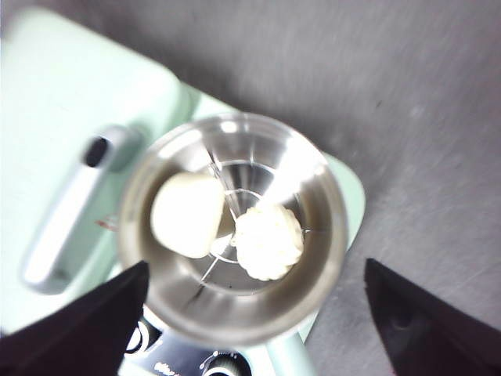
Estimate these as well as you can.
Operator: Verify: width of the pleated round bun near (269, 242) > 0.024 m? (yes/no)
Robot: Yes
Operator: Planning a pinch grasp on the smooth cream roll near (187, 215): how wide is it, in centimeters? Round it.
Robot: 5 cm
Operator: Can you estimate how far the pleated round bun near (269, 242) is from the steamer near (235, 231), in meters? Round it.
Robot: 0.04 m
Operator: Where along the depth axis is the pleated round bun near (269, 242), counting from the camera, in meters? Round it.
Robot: 0.25 m
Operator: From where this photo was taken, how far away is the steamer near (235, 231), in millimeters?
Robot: 280 mm
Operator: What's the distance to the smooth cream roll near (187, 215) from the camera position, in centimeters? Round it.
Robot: 26 cm
